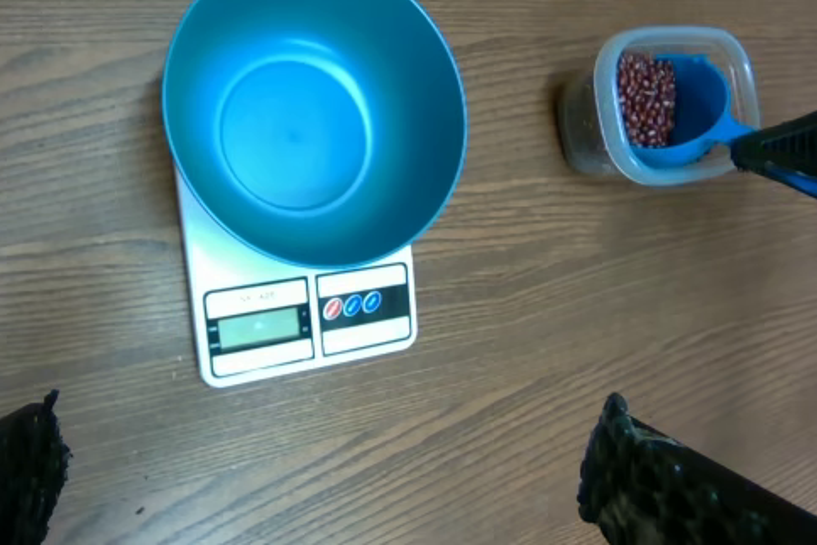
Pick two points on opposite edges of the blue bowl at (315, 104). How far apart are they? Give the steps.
Physical size ≈ 16.5 cm
Edges: (163, 109), (466, 109)
Apparent size = 466 − 163 = 303 px
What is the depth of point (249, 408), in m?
0.36
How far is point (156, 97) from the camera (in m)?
0.35
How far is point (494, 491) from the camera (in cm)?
42.5
